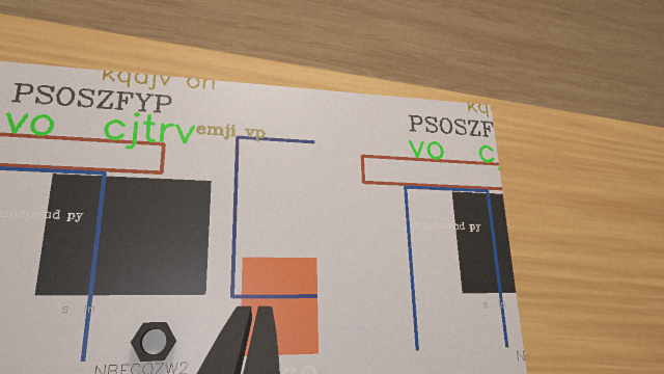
Question: Roughly how far is point 492,166 from point 386,38 in the actual scene?
a: 110.5 cm
b: 183.7 cm
c: 66.5 cm
d: 305.5 cm
Answer: a

Question: How far is the nut @ 143,331 from me, looking through this camera?
a: 5.4 cm
b: 21.4 cm
c: 10.8 cm
Answer: b

Question: In this image, is point 300,334 over 30 cm away from the camera?
a: Yes
b: No
Answer: b

